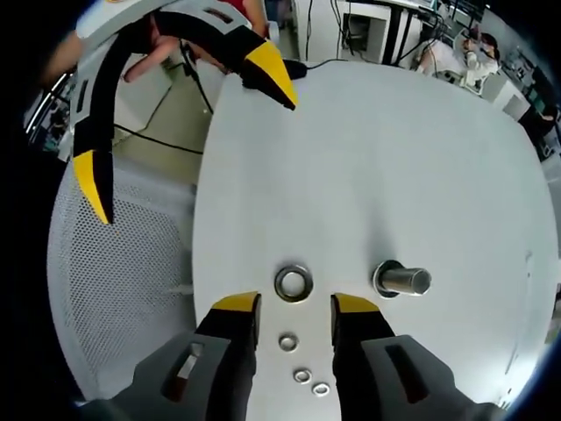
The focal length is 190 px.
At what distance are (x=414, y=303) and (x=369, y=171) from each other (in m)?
0.153

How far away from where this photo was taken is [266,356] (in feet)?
0.481

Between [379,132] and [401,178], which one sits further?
[379,132]

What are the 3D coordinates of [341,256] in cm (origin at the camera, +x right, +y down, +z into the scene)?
(5.2, 4.0, 17.0)

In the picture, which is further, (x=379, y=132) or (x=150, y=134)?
(x=150, y=134)

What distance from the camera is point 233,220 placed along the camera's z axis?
194mm

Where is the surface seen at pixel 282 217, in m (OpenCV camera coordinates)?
(-0.005, 0.002, 0.188)

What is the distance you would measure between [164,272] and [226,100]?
27.8 cm

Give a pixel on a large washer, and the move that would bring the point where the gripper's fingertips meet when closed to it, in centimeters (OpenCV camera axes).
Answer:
[293,284], offset (0.2, 0.4, 4.2)

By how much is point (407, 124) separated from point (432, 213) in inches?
5.32

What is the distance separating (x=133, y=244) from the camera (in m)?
0.152

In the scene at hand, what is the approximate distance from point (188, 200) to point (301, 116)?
0.608 feet

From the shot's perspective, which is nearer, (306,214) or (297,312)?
(297,312)

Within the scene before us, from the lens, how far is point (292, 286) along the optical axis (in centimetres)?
16.7

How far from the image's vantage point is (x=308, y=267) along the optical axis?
0.170m

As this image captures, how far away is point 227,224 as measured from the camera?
19.4 cm

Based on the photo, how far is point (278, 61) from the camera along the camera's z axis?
0.284ft

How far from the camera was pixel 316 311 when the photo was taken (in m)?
0.157

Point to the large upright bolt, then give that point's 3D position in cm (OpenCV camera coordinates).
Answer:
(402, 281), at (8.1, 4.7, 10.7)
